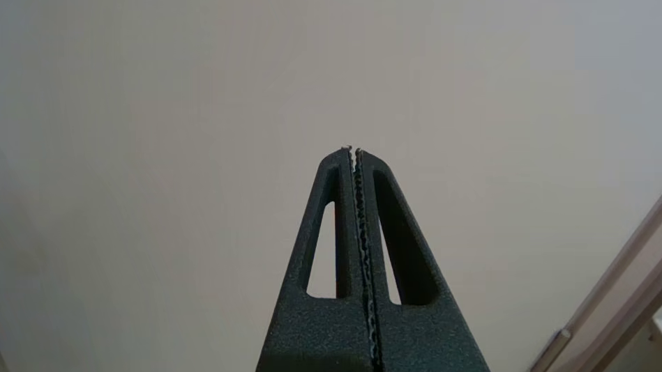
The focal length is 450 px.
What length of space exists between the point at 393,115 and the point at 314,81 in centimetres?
9.4

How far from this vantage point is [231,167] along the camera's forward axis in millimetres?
541

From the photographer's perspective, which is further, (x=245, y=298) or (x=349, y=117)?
(x=245, y=298)

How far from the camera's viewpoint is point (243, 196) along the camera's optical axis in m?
0.568

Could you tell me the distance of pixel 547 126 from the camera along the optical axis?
49.8 centimetres

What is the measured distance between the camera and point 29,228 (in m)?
0.605

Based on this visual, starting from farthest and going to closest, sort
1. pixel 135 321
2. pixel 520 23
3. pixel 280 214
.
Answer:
pixel 135 321
pixel 280 214
pixel 520 23

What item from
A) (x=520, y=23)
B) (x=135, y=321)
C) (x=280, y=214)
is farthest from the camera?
(x=135, y=321)

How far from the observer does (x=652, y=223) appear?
1.883ft

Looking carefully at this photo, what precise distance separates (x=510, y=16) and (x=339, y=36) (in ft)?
0.524

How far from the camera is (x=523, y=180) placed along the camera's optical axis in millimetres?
544

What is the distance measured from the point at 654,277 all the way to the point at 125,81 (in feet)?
2.315

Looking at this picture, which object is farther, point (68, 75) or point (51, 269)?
point (51, 269)

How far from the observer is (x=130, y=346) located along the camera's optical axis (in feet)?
2.553

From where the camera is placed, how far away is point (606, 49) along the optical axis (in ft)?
1.462

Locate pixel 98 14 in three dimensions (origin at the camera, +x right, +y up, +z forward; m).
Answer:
(-0.231, 0.169, 0.433)

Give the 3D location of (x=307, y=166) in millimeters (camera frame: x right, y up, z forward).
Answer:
(-29, 23, 538)

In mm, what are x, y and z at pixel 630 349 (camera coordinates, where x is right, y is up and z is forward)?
(444, -244, 687)

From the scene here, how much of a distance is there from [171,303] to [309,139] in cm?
37.5

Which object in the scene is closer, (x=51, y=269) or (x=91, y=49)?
(x=91, y=49)

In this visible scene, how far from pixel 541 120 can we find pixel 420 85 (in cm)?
14.0

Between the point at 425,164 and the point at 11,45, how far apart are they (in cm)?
46.8

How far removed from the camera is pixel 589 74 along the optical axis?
0.461m
